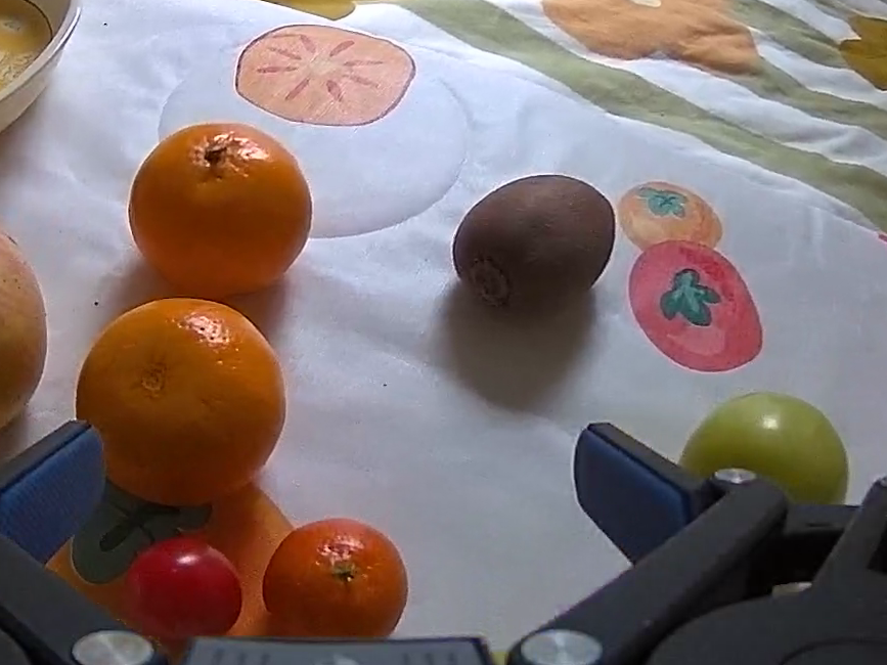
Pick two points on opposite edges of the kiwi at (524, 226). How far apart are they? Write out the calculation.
True size ≈ 4.5 cm
Edge pixels: (497, 188), (572, 293)
Size in the image = √((572 - 497)² + (293 - 188)²) = 129 px
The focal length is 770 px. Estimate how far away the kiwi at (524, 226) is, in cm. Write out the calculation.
Distance = focal length × true size / size in the image = 770 × 4.5 / 129 = 26.9 cm
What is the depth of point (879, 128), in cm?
63.7
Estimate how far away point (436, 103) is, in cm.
34.0
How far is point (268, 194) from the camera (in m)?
0.243
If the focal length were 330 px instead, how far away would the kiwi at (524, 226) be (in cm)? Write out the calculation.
Distance = focal length × true size / size in the image = 330 × 4.5 / 129 = 11.5 cm
